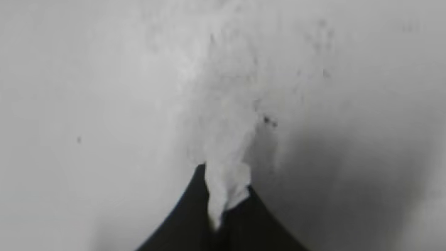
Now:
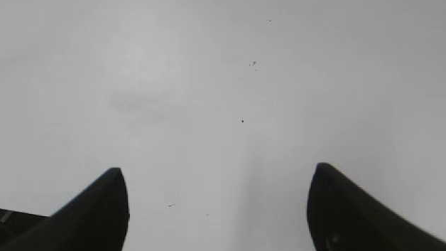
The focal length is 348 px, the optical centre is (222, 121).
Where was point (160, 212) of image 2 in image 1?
out of view
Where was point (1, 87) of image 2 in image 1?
out of view
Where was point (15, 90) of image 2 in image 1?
out of view
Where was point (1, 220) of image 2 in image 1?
out of view
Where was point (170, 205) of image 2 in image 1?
out of view
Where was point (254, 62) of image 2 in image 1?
out of view
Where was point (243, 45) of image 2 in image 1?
out of view
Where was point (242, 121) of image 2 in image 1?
out of view
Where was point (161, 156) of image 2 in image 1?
out of view
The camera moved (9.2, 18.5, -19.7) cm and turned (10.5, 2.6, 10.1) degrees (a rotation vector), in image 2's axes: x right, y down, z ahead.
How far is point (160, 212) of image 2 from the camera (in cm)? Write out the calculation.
In image 1: out of view, so can't triangulate
Depth by eye ≈ 30.6 cm
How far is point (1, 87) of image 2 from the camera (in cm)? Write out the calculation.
In image 1: out of view, so can't triangulate
Depth by eye ≈ 31.0 cm
